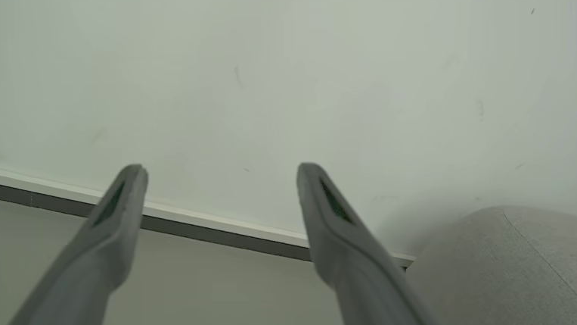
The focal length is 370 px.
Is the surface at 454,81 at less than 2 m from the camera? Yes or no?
Yes
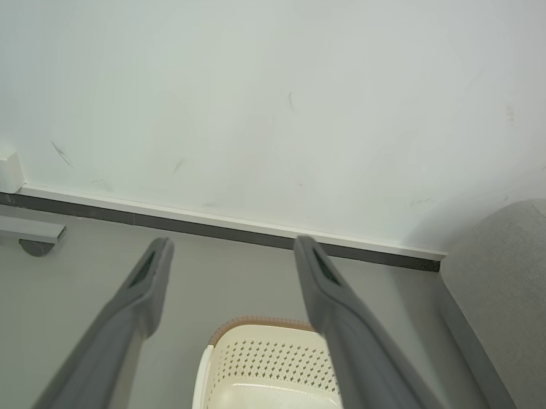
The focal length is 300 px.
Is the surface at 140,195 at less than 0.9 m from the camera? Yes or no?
Yes
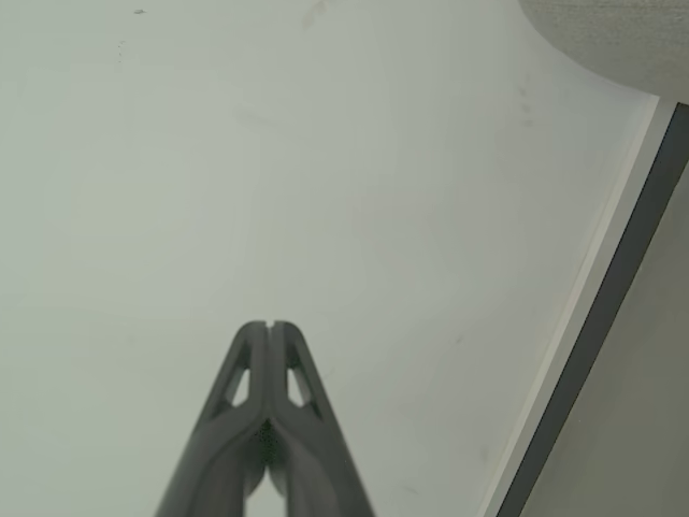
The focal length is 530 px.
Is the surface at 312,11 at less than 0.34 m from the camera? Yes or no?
No
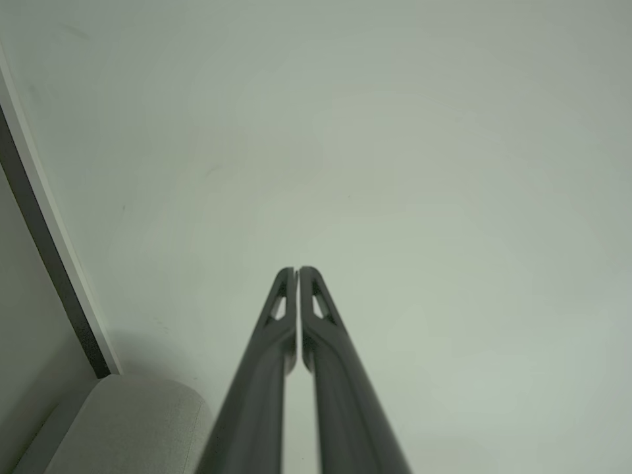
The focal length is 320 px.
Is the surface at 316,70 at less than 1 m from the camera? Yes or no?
Yes
